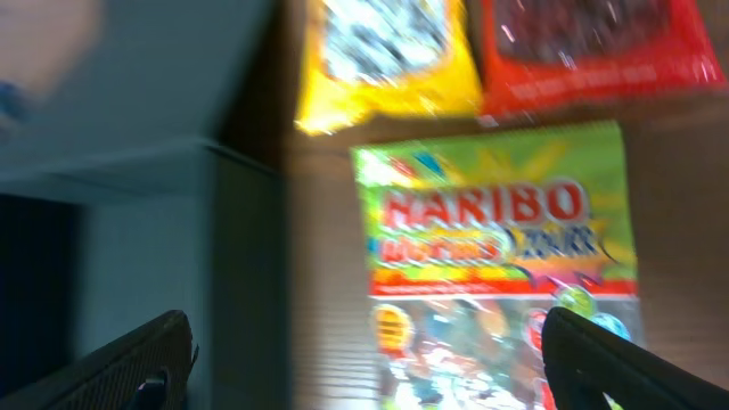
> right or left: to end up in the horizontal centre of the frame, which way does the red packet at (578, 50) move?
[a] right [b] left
[b]
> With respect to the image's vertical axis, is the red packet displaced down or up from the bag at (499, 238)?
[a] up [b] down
[a]
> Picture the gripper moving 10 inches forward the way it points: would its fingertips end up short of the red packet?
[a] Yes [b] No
[b]
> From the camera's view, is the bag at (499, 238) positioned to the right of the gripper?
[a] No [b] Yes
[b]
